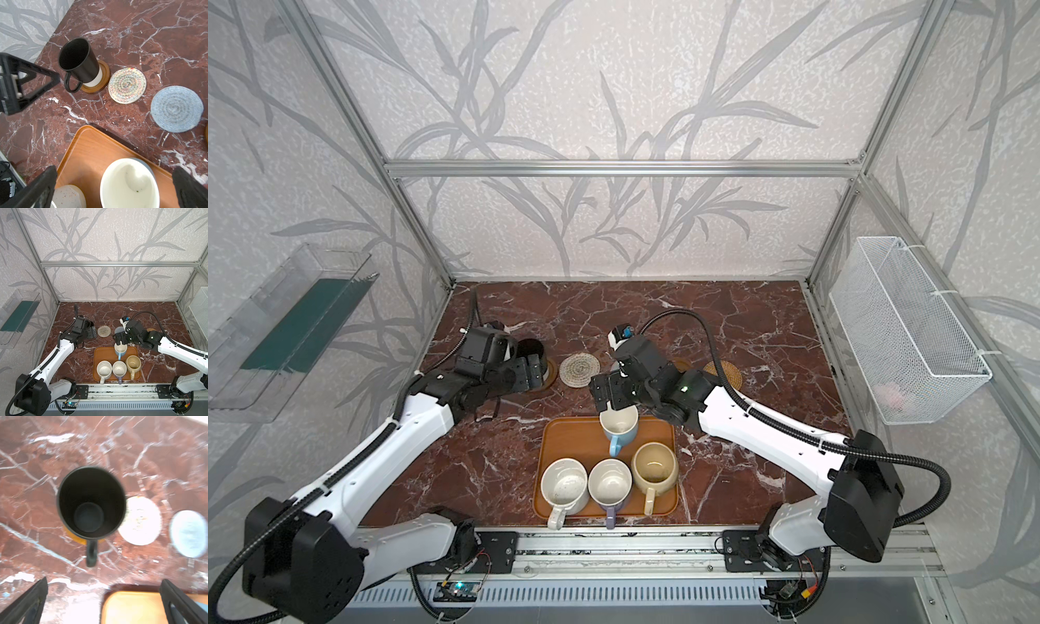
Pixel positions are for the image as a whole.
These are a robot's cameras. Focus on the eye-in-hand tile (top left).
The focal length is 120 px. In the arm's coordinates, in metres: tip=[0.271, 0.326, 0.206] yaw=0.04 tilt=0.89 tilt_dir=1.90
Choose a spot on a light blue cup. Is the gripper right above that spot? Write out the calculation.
Light blue cup: at (129, 184)
Spot straight below the gripper: (131, 163)
Error right in the picture ≈ -0.028 m
Error up in the picture ≈ -0.045 m
Picture right, in the arm's axes = (cos(yaw), sin(yaw)) = (cos(0.04), sin(0.04)) = (0.999, 0.040)
Picture up, in the arm's axes = (-sin(yaw), cos(yaw)) = (-0.040, 0.999)
Move = error right × picture right + error up × picture up = -0.028 × (0.999, 0.040) + (-0.045) × (-0.040, 0.999) = (-0.026, -0.046) m
Goal = tip + move = (0.271, 0.326) + (-0.026, -0.046) = (0.245, 0.280) m
Distance to move = √((-0.026)² + (-0.046)²) = 0.053 m
Lined up (within 0.02 m)? 0.053 ≥ 0.02, so no
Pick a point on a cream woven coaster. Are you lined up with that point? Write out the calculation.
Cream woven coaster: at (127, 85)
Spot straight below the gripper: (131, 163)
Error right in the picture ≈ -0.019 m
Error up in the picture ≈ 0.179 m
Picture right, in the arm's axes = (cos(yaw), sin(yaw)) = (cos(0.04), sin(0.04)) = (0.999, 0.040)
Picture up, in the arm's axes = (-sin(yaw), cos(yaw)) = (-0.040, 0.999)
Move = error right × picture right + error up × picture up = -0.019 × (0.999, 0.040) + 0.179 × (-0.040, 0.999) = (-0.026, 0.178) m
Goal = tip + move = (0.271, 0.326) + (-0.026, 0.178) = (0.245, 0.504) m
Distance to move = √((-0.026)² + 0.178²) = 0.180 m
Lined up (within 0.02 m)? 0.180 ≥ 0.02, so no
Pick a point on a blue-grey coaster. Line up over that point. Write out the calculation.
Blue-grey coaster: at (176, 108)
Spot straight below the gripper: (131, 163)
Error right in the picture ≈ 0.092 m
Error up in the picture ≈ 0.102 m
Picture right, in the arm's axes = (cos(yaw), sin(yaw)) = (cos(0.04), sin(0.04)) = (0.999, 0.040)
Picture up, in the arm's axes = (-sin(yaw), cos(yaw)) = (-0.040, 0.999)
Move = error right × picture right + error up × picture up = 0.092 × (0.999, 0.040) + 0.102 × (-0.040, 0.999) = (0.088, 0.106) m
Goal = tip + move = (0.271, 0.326) + (0.088, 0.106) = (0.359, 0.432) m
Distance to move = √(0.088² + 0.106²) = 0.138 m
Lined up to begin with (within 0.02 m)? 0.138 ≥ 0.02, so no
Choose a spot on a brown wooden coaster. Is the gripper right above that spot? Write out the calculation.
Brown wooden coaster: at (104, 75)
Spot straight below the gripper: (131, 163)
Error right in the picture ≈ -0.084 m
Error up in the picture ≈ 0.220 m
Picture right, in the arm's axes = (cos(yaw), sin(yaw)) = (cos(0.04), sin(0.04)) = (0.999, 0.040)
Picture up, in the arm's axes = (-sin(yaw), cos(yaw)) = (-0.040, 0.999)
Move = error right × picture right + error up × picture up = -0.084 × (0.999, 0.040) + 0.220 × (-0.040, 0.999) = (-0.093, 0.216) m
Goal = tip + move = (0.271, 0.326) + (-0.093, 0.216) = (0.178, 0.542) m
Distance to move = √((-0.093)² + 0.216²) = 0.235 m
Lined up (within 0.02 m)? 0.235 ≥ 0.02, so no
